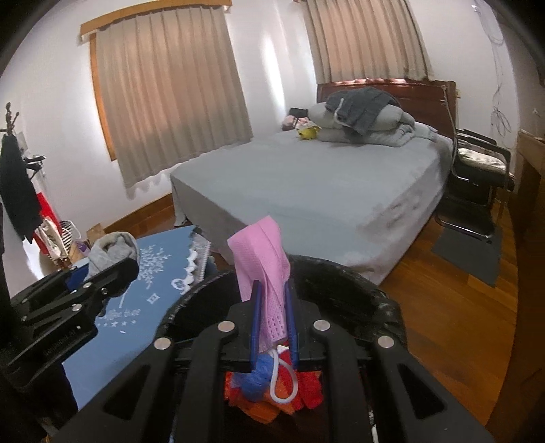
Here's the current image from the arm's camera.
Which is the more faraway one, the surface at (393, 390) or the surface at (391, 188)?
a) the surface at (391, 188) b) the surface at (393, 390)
a
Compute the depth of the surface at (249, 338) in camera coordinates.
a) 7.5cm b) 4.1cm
a
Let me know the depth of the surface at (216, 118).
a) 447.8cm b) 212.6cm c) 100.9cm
b
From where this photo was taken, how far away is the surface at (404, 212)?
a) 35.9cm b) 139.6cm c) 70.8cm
c
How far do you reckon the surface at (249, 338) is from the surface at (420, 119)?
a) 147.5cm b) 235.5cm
b
